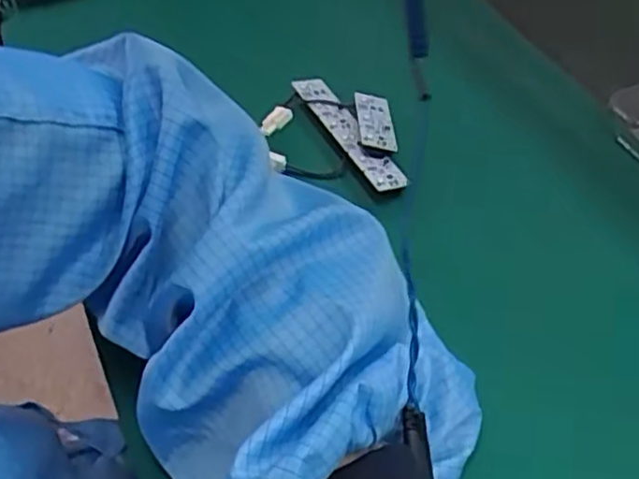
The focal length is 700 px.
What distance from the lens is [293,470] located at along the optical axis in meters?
0.24

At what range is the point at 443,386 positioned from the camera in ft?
1.05

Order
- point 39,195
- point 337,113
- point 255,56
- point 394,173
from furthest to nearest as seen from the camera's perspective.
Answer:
point 255,56 > point 337,113 > point 394,173 > point 39,195

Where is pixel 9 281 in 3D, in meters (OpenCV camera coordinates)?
(-0.127, 0.017, 0.297)

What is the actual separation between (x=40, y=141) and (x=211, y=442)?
14.8 centimetres

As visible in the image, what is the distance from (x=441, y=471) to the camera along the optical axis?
0.32 metres

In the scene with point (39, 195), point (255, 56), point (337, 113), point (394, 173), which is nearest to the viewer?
point (39, 195)

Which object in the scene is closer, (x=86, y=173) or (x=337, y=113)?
(x=86, y=173)

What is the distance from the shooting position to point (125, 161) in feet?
1.01

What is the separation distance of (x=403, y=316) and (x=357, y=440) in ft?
0.21

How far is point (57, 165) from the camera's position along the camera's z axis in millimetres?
294

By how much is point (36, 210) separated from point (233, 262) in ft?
0.27

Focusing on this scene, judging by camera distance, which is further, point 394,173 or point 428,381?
point 394,173

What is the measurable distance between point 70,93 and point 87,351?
113.2cm

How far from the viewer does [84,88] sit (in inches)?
12.35

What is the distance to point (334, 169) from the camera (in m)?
0.49

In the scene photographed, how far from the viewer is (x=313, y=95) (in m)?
0.51

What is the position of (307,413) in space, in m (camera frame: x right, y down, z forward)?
(-0.005, 0.066, 0.267)

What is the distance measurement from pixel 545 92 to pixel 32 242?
0.38 metres

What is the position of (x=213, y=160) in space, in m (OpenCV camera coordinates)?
(-0.047, -0.035, 0.315)

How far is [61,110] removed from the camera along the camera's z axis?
0.29m
